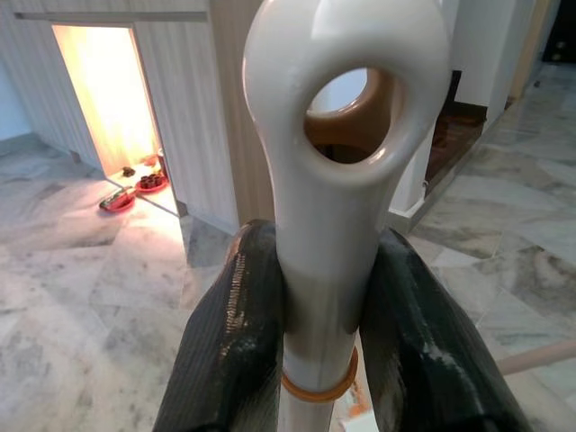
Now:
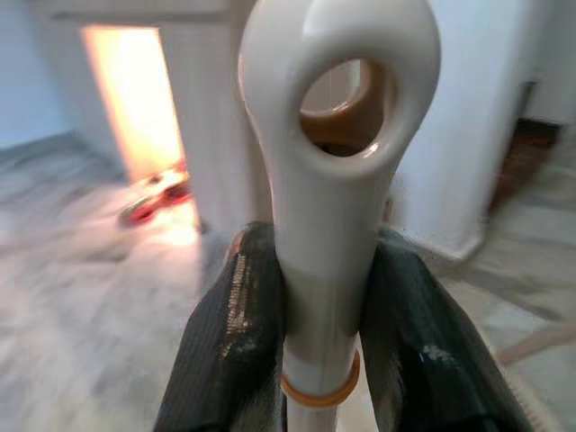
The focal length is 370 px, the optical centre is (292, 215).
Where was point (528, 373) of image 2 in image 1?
[465, 296]
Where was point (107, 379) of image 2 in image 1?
[115, 338]
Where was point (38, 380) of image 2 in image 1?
[49, 345]
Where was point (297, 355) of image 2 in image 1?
on the gripper
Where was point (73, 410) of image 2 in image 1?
[88, 364]
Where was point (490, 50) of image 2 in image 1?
hidden
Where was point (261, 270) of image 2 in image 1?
on the gripper
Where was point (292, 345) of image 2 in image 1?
on the gripper
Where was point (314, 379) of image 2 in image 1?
on the gripper
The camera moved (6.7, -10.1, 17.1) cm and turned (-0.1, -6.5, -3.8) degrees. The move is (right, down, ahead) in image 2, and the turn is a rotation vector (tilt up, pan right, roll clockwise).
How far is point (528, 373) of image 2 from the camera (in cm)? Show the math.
Match in image 1: (465, 296)
Lens distortion: small
Corrected for the turn = (465, 296) rotated by (0.1, 6.5, 3.8) degrees = (513, 314)
Disparity in y = 314 - 373 = -59 px
Pixels from centre = 314 - 215 = 99 px
Depth = (focal length * move down - pixels from centre * move ahead) / disparity = (370 * (-10.1) - 99 * 17.1) / (-59) = (-3737 - 1692.9) / (-59) = -5429.9 / (-59) = 92.0 cm
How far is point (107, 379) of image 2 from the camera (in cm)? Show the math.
Match in image 1: (115, 338)
Lens distortion: small
Corrected for the turn = (115, 338) rotated by (0.1, 6.5, 3.8) degrees = (157, 321)
Disparity in y = 321 - 379 = -58 px
Pixels from centre = 321 - 215 = 106 px
Depth = (focal length * move down - pixels from centre * move ahead) / disparity = (370 * (-10.1) - 106 * 17.1) / (-58) = (-3737 - 1812.6) / (-58) = -5549.6 / (-58) = 95.7 cm
